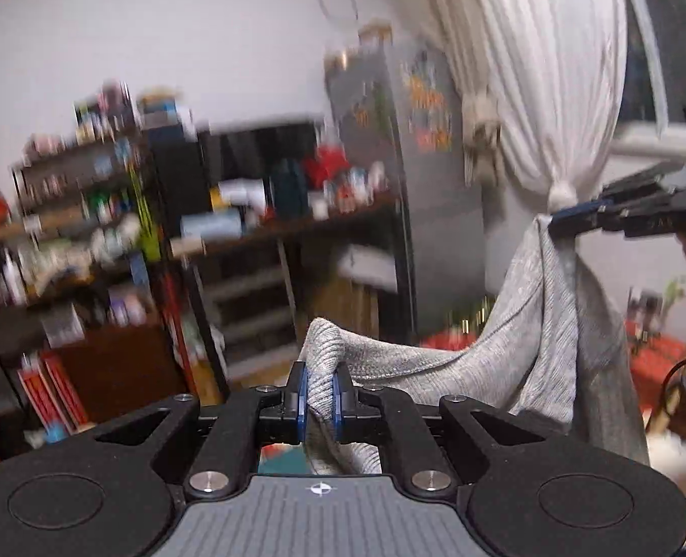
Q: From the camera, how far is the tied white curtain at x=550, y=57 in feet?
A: 4.1
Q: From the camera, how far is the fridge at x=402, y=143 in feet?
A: 5.2
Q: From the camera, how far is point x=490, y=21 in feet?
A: 4.5
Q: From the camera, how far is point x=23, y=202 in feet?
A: 4.0
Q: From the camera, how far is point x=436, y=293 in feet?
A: 6.1
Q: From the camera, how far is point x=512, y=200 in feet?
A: 5.8
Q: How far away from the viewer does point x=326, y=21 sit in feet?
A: 6.1
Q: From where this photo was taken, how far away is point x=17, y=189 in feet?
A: 4.0
